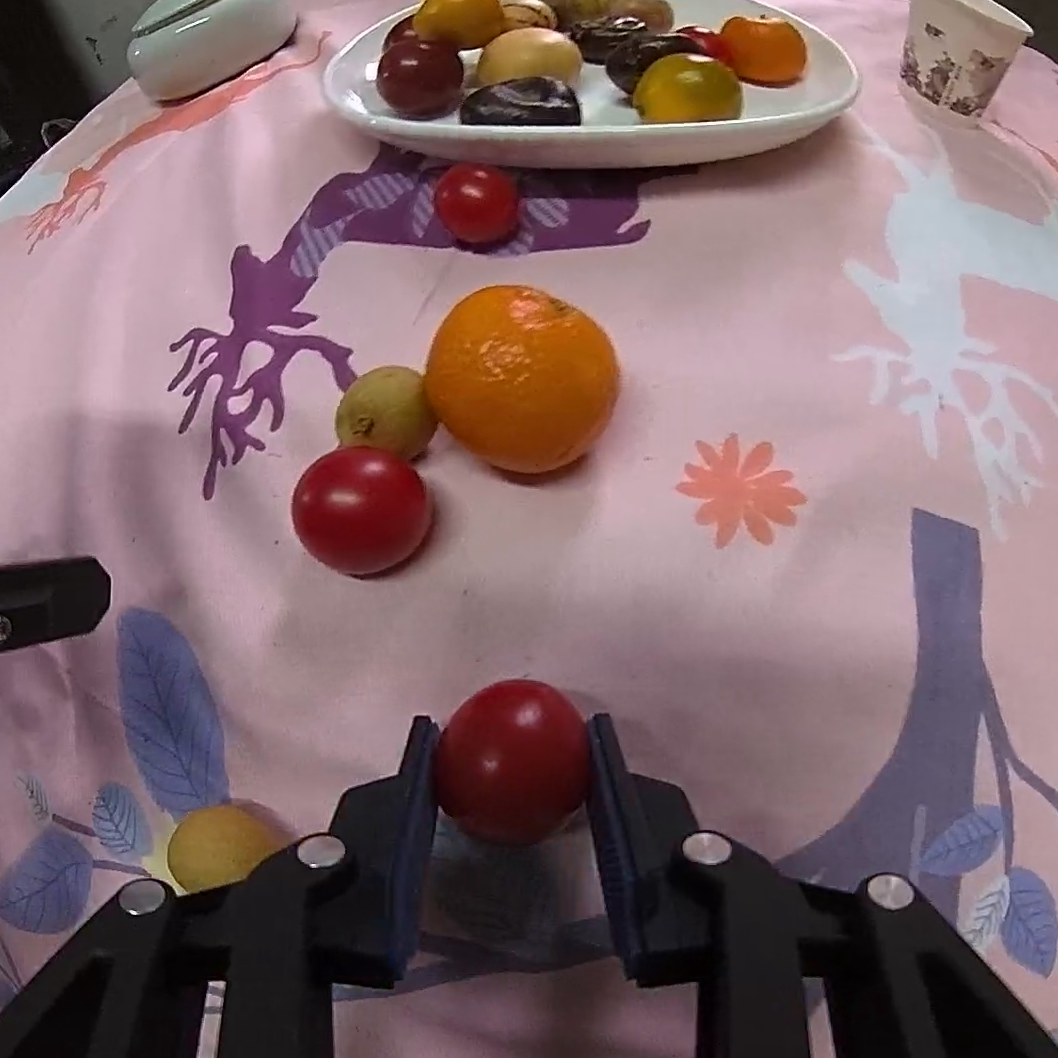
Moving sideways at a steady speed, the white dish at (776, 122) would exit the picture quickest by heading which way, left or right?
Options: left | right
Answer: right
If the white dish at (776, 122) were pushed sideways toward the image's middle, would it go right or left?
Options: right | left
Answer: left
